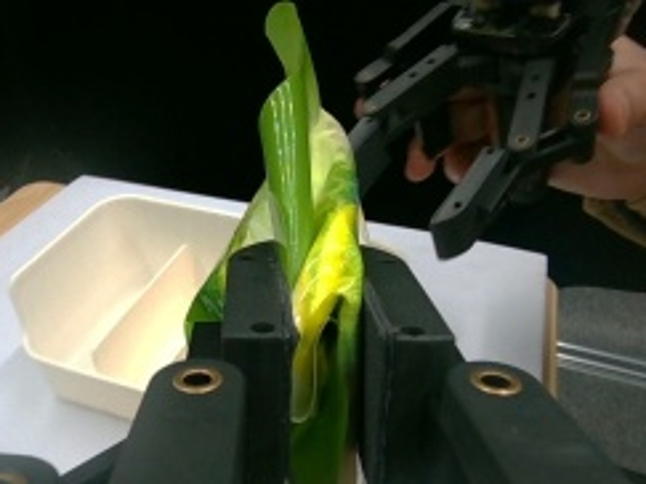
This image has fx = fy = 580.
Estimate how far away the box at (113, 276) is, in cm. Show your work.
Actual size ≈ 15.8 cm
Edge pixels: (65, 398), (145, 198)
Apparent size = sqrt((145 - 65)^2 + (398 - 198)^2) = 215 px
Distance from the camera = focal length * actual size / apparent size = 580 * 15.8 / 215 = 42.6 cm
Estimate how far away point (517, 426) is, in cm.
6.7
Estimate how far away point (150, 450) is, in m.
0.06
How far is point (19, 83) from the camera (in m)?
1.41
